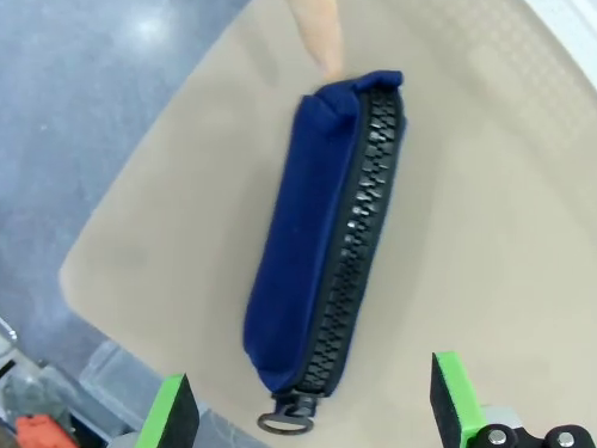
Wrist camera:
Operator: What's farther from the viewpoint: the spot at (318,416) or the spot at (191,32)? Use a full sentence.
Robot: Looking at the spot at (318,416) and the spot at (191,32), the one further back is the spot at (191,32).
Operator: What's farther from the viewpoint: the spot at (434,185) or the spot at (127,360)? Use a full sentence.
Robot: Looking at the spot at (434,185) and the spot at (127,360), the one further back is the spot at (127,360).
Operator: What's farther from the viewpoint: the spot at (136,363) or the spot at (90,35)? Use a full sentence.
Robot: Looking at the spot at (136,363) and the spot at (90,35), the one further back is the spot at (136,363).
